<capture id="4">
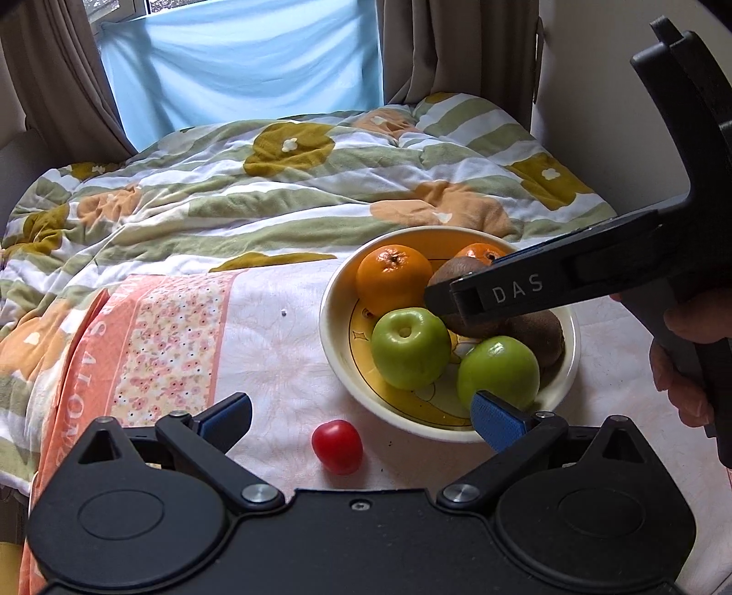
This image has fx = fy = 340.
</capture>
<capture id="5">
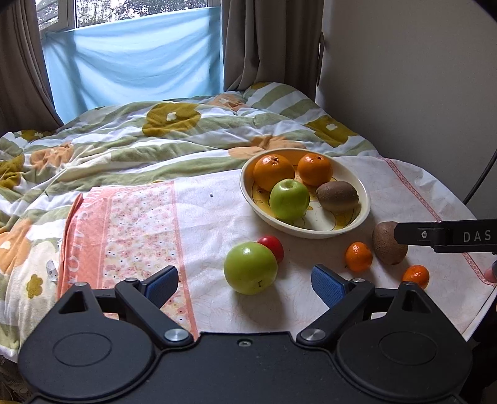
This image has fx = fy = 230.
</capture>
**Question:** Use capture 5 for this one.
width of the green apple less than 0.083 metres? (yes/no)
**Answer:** yes

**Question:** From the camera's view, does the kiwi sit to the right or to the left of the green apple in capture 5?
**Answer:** right

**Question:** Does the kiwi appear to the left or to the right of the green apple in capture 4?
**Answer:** right

